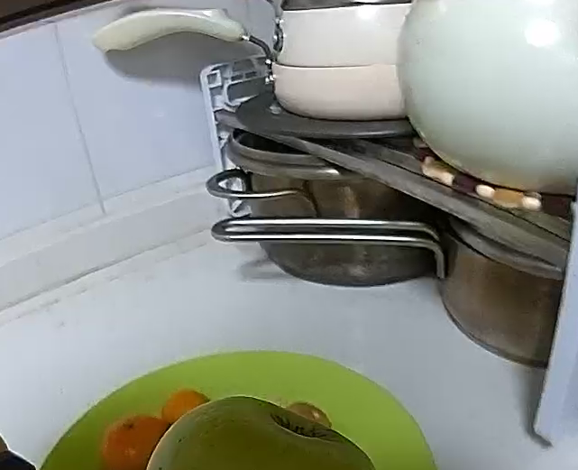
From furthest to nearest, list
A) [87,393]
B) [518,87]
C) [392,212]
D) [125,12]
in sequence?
[125,12], [392,212], [87,393], [518,87]

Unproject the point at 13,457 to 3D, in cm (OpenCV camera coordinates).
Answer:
(-7.0, 5.4, 12.0)

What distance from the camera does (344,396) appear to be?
316mm

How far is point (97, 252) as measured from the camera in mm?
531

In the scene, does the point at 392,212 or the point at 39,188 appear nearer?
the point at 392,212

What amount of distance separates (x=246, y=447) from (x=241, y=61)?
472 millimetres

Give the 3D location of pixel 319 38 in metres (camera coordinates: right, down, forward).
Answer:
(0.023, -0.146, 0.393)

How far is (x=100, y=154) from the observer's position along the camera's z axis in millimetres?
517

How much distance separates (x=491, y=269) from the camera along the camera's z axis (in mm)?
335

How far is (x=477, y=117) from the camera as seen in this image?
25.9cm

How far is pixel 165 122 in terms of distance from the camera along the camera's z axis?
54.0 cm

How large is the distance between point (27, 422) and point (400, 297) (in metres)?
0.300

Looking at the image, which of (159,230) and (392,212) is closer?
(392,212)

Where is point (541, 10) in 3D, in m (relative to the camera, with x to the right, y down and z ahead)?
(0.113, -0.108, 0.222)

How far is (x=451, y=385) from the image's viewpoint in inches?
13.38

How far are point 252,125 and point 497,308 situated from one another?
0.233 meters

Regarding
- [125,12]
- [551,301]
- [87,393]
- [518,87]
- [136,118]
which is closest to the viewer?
[518,87]

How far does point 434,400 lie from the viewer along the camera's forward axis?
1.078 ft

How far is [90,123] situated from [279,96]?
0.608 feet

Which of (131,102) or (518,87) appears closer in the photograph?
(518,87)

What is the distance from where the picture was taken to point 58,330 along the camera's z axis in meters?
0.447

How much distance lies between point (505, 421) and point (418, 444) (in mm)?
72

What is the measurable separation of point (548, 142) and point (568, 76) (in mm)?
35
